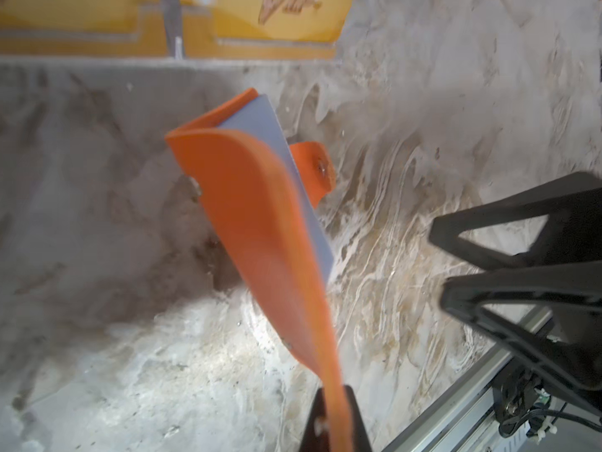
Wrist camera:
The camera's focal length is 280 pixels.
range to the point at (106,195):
5in.
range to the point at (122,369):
6in.
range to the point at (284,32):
6in.
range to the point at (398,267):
8in.
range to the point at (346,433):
3in.
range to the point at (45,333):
5in.
